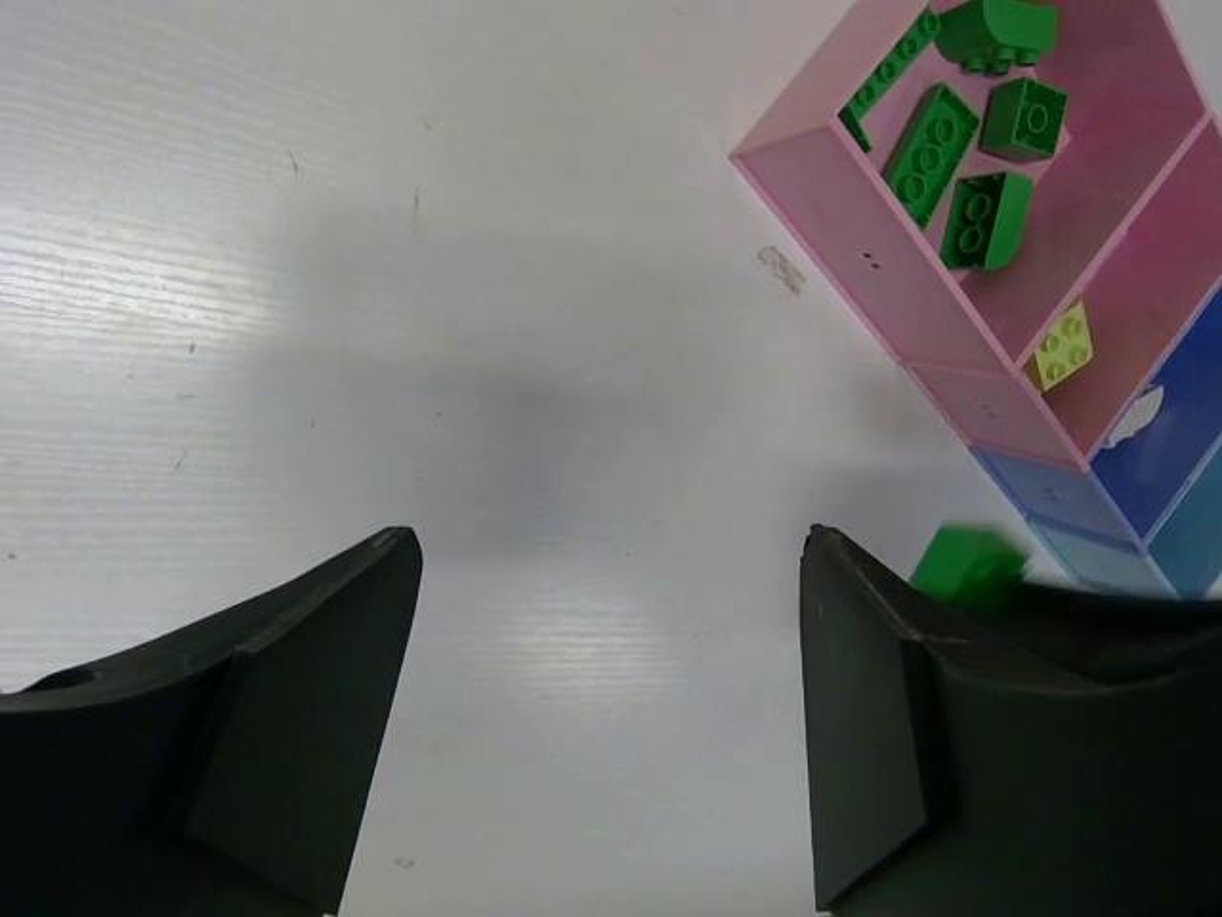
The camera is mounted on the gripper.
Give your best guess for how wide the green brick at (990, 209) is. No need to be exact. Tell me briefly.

The green brick at (990, 209) is approximately 4 cm in width.

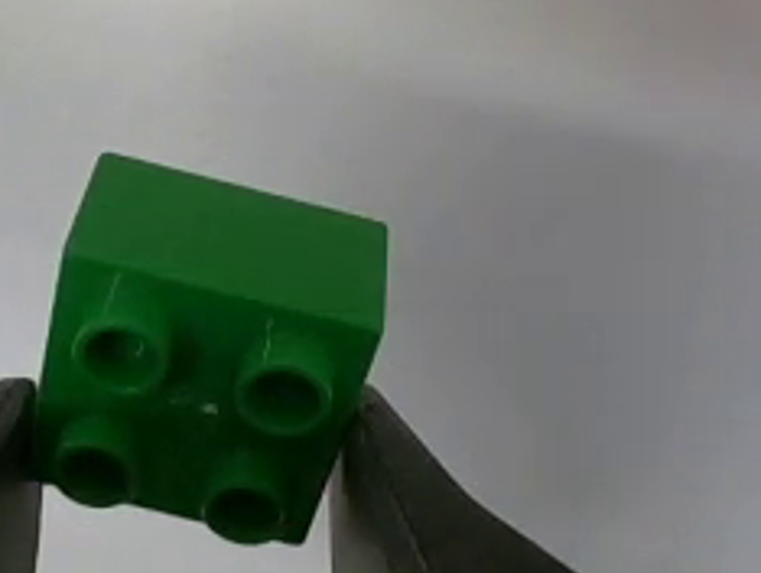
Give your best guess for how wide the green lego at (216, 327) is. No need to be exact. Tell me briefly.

The green lego at (216, 327) is approximately 3 cm in width.

